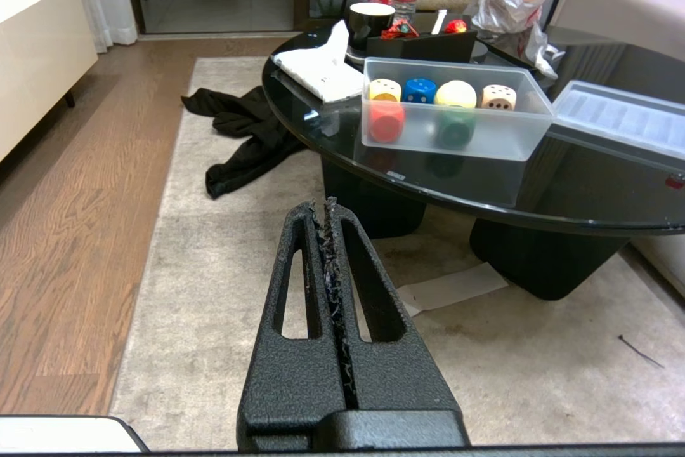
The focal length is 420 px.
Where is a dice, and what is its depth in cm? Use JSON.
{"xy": [497, 94], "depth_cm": 64.4}
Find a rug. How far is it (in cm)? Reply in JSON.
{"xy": [550, 383], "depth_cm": 77.9}
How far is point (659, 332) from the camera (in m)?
0.858
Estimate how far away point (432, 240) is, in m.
1.061
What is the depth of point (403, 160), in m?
0.593
